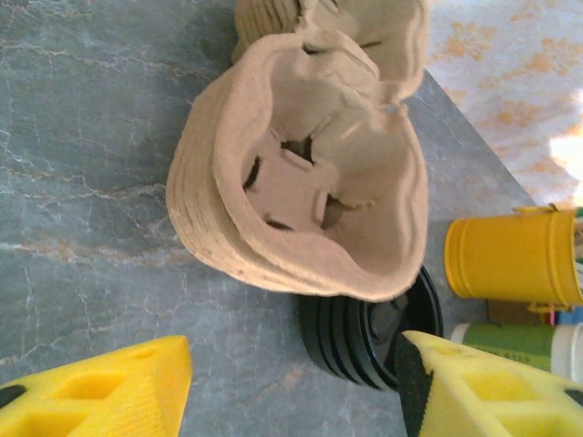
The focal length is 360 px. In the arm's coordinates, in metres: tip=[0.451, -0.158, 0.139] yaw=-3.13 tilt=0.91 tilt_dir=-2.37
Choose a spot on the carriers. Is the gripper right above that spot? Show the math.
Carriers: at (310, 182)
Where the gripper would land: (133, 309)
Error right in the image ≈ 0.069 m
Error up in the image ≈ 0.066 m
Image right, in the arm's axes = (cos(yaw), sin(yaw)) = (cos(-3.13), sin(-3.13)) = (-1.000, -0.012)
Image up, in the arm's axes = (-sin(yaw), cos(yaw)) = (0.012, -1.000)
Move = error right × image right + error up × image up = 0.069 × (-1.000, -0.012) + 0.066 × (0.012, -1.000) = (-0.068, -0.067) m
Target = tip + move = (0.451, -0.158) + (-0.068, -0.067) = (0.383, -0.225) m
Length of the move = √((-0.068)² + (-0.067)²) = 0.095 m
Lined up (within 0.02 m)? 0.095 ≥ 0.02, so no
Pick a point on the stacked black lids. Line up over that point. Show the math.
Stacked black lids: at (364, 332)
Where the gripper would land: (133, 309)
Error right in the image ≈ 0.103 m
Error up in the image ≈ -0.016 m
Image right, in the arm's axes = (cos(yaw), sin(yaw)) = (cos(-3.13), sin(-3.13)) = (-1.000, -0.012)
Image up, in the arm's axes = (-sin(yaw), cos(yaw)) = (0.012, -1.000)
Move = error right × image right + error up × image up = 0.103 × (-1.000, -0.012) + (-0.016) × (0.012, -1.000) = (-0.103, 0.015) m
Target = tip + move = (0.451, -0.158) + (-0.103, 0.015) = (0.348, -0.143) m
Length of the move = √((-0.103)² + 0.015²) = 0.104 m
Lined up before moving (within 0.02 m)? 0.104 ≥ 0.02, so no
